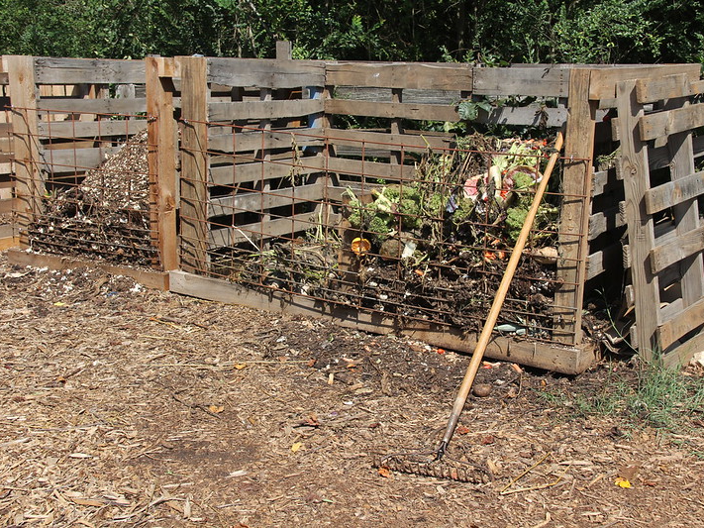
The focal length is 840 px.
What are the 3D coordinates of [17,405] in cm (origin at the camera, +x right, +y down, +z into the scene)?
(-183, 77, 461)

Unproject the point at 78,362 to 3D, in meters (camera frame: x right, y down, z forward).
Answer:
(-1.71, 0.61, 5.26)

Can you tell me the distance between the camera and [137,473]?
3901 mm

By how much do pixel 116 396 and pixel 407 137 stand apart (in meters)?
3.51

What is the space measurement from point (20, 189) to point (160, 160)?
1692 mm

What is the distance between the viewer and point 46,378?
499 cm

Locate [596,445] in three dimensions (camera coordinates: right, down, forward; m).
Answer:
(1.24, 0.92, 4.23)

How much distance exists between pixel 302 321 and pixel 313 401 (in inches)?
48.9

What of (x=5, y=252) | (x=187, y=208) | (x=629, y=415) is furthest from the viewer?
(x=5, y=252)

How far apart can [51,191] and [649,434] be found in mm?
5640

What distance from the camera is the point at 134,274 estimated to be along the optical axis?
669cm

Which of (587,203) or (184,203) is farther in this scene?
(184,203)

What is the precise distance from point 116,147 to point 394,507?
5.74 meters

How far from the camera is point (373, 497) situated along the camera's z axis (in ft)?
12.2

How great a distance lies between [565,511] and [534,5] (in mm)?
7694

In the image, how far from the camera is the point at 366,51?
11.5m

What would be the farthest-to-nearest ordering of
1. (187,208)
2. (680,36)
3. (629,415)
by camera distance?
(680,36), (187,208), (629,415)

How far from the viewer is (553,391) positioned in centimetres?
486

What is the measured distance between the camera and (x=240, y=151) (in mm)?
6990

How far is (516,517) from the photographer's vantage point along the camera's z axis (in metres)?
3.58

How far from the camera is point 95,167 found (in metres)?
7.91

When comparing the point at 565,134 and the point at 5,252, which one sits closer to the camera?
the point at 565,134

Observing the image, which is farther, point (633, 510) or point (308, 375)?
point (308, 375)
